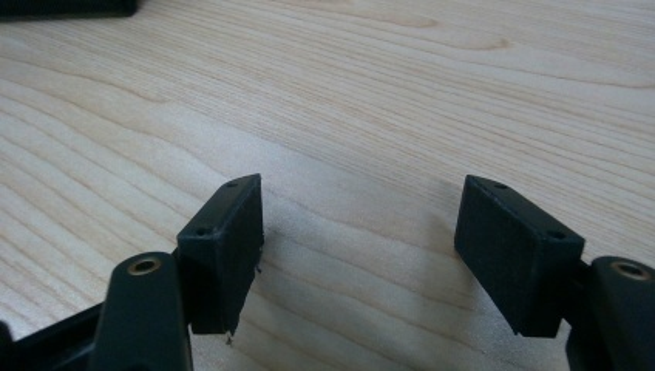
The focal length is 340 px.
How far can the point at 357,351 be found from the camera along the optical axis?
0.091m

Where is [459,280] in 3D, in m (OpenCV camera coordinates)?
(0.040, 0.029, 0.100)

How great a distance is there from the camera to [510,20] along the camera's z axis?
0.523 ft

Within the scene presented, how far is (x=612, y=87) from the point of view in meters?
0.138

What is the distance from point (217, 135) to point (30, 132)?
7.3 centimetres

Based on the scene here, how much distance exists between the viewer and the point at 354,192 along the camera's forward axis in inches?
4.53

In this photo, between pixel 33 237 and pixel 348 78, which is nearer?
pixel 33 237

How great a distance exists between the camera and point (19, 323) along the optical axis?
3.74 inches

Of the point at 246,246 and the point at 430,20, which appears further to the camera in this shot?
the point at 430,20

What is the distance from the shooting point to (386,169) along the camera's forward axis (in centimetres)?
12.0

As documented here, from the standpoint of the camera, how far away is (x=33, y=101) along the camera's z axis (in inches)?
5.40

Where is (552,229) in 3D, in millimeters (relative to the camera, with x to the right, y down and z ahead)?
(44, 9, 65)

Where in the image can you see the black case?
(65, 6)

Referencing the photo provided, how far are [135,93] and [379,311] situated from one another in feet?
0.419

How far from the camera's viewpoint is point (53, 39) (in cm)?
15.6

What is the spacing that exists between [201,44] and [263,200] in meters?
0.088

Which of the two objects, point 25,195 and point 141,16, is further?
point 141,16

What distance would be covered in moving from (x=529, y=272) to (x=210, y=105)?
0.121 meters
